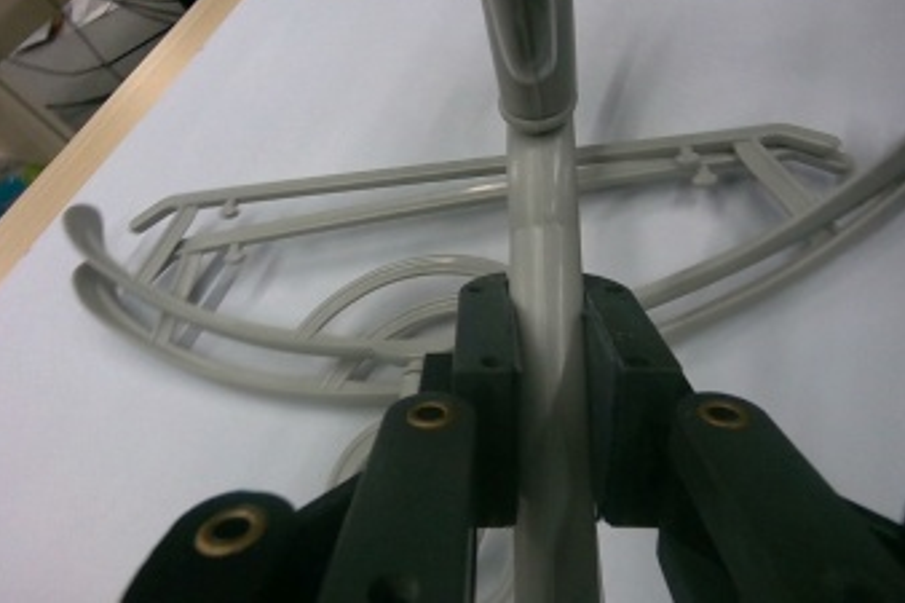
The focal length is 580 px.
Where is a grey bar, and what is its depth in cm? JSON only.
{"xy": [542, 215], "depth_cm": 11.3}
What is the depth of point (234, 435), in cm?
26.3
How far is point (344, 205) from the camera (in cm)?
32.6
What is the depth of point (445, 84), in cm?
35.8
